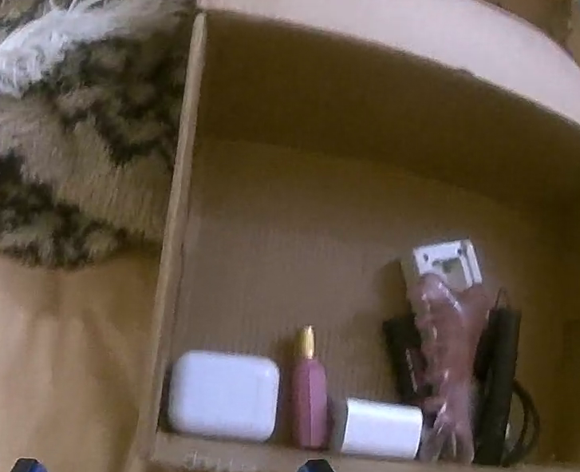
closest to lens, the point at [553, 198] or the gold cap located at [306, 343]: the gold cap located at [306, 343]
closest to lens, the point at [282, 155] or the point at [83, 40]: the point at [83, 40]
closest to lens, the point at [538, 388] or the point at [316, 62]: the point at [316, 62]
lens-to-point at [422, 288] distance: 26.1cm
